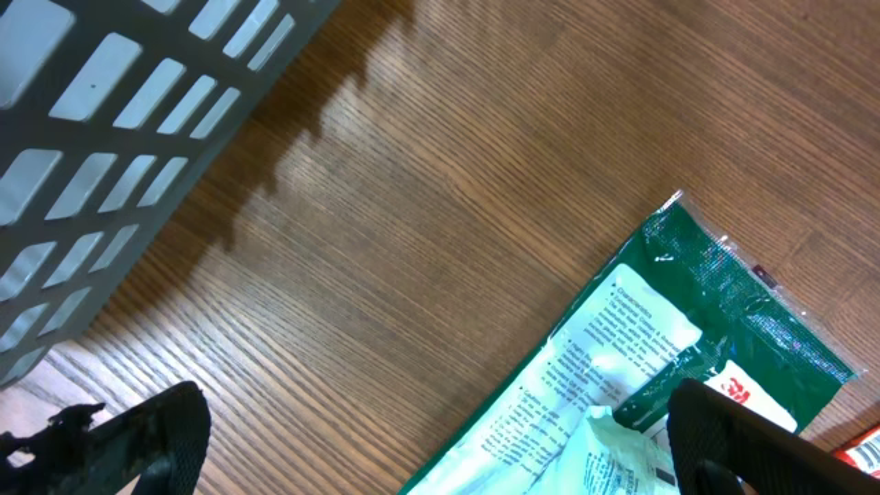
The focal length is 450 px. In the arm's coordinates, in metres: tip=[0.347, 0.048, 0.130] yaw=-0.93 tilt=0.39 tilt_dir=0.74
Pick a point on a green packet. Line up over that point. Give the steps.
Green packet: at (679, 315)
Spot straight below the gripper: (451, 295)
Offset right in the image ≈ 0.114 m
Offset up in the image ≈ -0.006 m
Image right, in the arm's axes = (cos(yaw), sin(yaw)) = (cos(-0.93), sin(-0.93)) = (0.598, -0.802)
Image up, in the arm's axes = (-sin(yaw), cos(yaw)) = (0.802, 0.598)
Move = offset right × image right + offset up × image up = 0.114 × (0.598, -0.802) + (-0.006) × (0.802, 0.598) = (0.063, -0.095) m
New position = tip + move = (0.347, 0.048) + (0.063, -0.095) = (0.410, -0.047) m
Length of the move = √(0.063² + (-0.095)²) = 0.114 m
Lined up before the move (within 0.02 m)? 0.114 ≥ 0.02, so no
